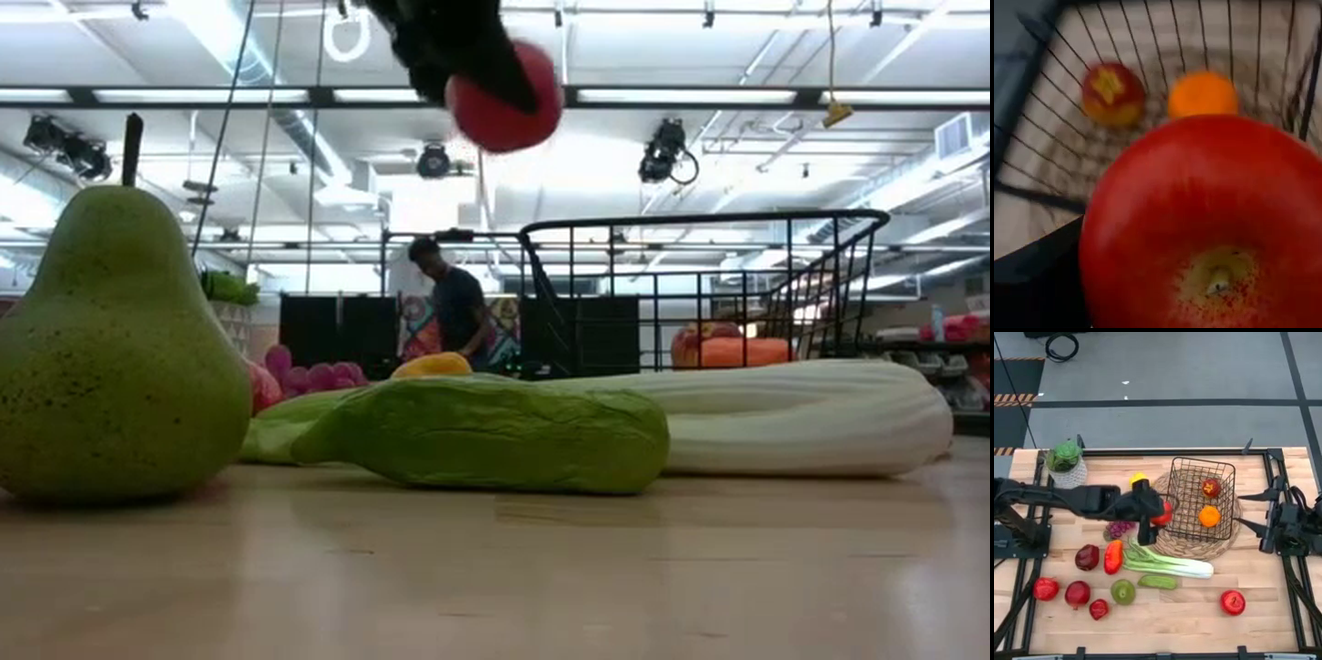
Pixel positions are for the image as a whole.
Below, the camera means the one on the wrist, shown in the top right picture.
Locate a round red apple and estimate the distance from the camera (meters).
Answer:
[1228,226], 0.062 meters

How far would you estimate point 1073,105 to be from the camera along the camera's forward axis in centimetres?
45.2

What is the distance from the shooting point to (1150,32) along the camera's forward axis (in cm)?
47.7

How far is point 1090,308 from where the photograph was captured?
0.240 feet

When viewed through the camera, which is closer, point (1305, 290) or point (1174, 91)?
point (1305, 290)

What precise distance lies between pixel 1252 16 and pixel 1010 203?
42.1cm

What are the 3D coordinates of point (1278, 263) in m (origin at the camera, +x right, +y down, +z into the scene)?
(0.025, 0.021, 0.061)

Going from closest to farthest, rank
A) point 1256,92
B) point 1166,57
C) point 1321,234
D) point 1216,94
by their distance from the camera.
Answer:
point 1321,234, point 1216,94, point 1256,92, point 1166,57

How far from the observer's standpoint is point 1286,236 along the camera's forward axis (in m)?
0.060

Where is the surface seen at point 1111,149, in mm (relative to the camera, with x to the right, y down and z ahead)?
(-56, -19, 388)

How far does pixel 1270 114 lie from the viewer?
345 mm

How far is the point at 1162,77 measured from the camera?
1.379 ft

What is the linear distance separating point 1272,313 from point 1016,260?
0.184 ft

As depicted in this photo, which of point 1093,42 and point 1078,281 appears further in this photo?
point 1093,42

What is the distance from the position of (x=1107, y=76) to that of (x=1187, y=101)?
0.088 meters

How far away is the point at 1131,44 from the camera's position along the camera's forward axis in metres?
0.478

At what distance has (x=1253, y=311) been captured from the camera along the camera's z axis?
63 mm
